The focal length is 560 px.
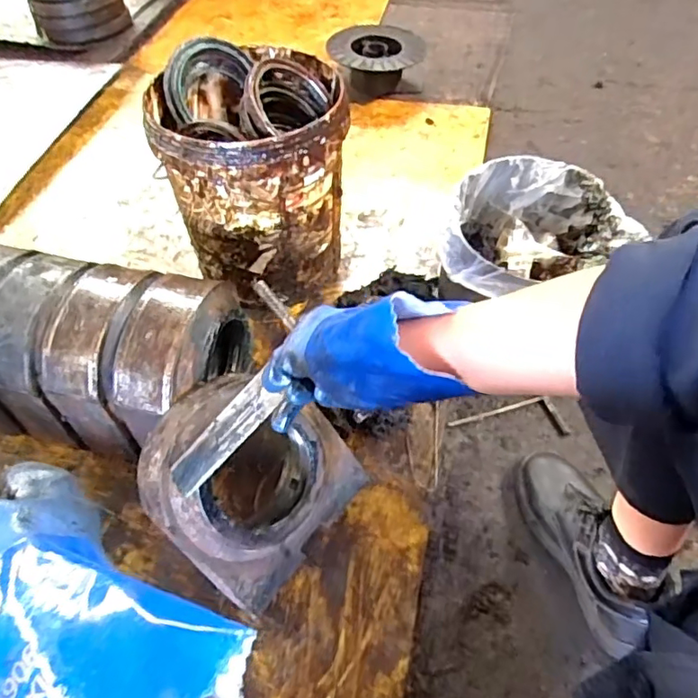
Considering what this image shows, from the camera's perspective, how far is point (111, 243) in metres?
1.173

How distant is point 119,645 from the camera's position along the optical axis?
19.8 centimetres

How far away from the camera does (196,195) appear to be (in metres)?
0.839

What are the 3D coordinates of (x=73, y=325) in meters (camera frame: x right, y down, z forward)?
(-0.343, -0.030, 0.695)

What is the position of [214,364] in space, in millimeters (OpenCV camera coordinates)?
(-201, 24, 833)

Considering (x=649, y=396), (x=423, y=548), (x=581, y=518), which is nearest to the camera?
(x=649, y=396)

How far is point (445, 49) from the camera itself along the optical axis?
1761 mm

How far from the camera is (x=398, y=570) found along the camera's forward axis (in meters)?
0.741

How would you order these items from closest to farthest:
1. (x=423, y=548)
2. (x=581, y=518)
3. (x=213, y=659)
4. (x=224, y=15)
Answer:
(x=213, y=659)
(x=581, y=518)
(x=423, y=548)
(x=224, y=15)

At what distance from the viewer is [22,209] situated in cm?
119.1

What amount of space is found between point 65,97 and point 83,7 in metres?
0.283

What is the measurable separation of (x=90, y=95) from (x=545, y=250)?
3.953ft

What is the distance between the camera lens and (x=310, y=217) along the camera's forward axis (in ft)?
2.950

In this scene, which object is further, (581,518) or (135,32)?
(135,32)

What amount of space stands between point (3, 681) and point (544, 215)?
1.057 metres

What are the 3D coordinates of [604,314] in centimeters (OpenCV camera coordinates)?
(14.8, -2.0, 32.4)

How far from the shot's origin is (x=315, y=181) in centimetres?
85.2

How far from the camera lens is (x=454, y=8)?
2029 millimetres

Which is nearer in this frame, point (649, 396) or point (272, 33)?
point (649, 396)

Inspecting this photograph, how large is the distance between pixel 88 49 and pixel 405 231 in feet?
3.739

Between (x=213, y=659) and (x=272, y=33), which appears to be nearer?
(x=213, y=659)

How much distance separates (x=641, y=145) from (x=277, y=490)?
1280 millimetres

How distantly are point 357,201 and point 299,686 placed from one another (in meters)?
0.908
